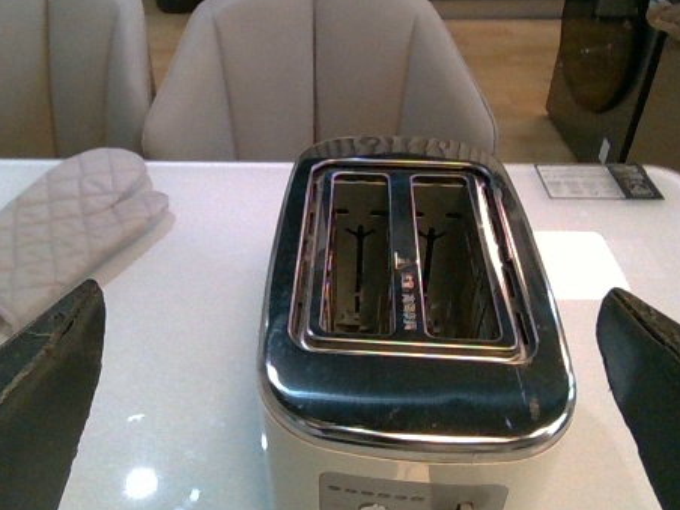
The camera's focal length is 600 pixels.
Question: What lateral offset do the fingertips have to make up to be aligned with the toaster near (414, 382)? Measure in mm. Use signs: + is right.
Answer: +43

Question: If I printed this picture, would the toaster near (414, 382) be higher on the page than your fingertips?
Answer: no

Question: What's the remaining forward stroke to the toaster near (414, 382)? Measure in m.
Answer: 0.111

